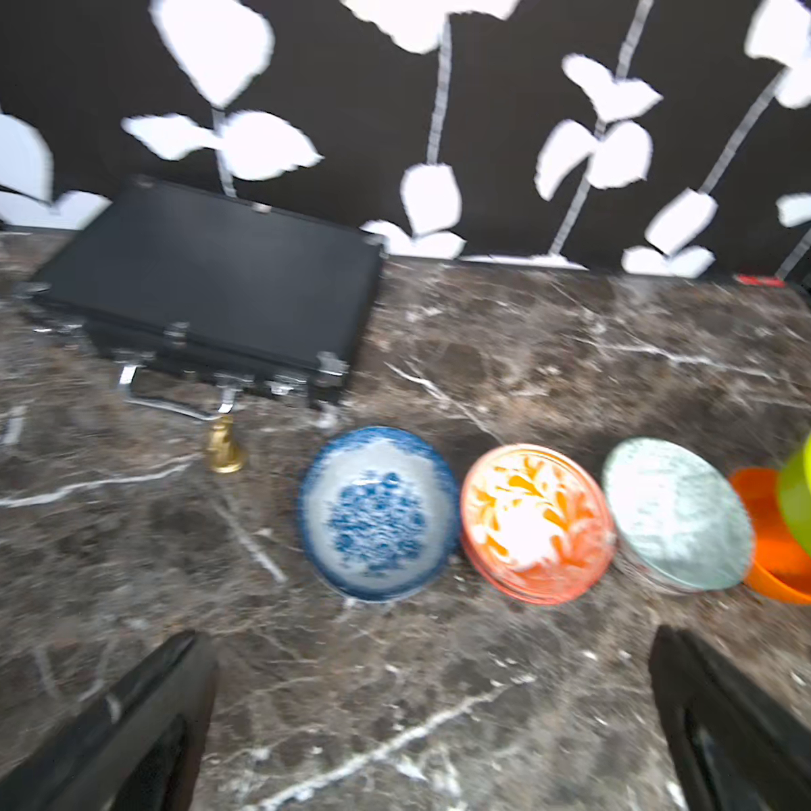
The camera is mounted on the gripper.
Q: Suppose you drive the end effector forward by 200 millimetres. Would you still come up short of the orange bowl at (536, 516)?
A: yes
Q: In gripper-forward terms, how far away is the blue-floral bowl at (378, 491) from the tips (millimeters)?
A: The blue-floral bowl at (378, 491): 238 millimetres.
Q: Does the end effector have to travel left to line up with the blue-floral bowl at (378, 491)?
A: yes
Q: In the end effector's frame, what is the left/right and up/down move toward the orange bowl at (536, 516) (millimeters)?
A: Move 89 millimetres right and 176 millimetres down.
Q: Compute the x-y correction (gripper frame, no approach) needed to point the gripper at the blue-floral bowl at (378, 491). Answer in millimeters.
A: You'd move 44 millimetres left and 148 millimetres down.
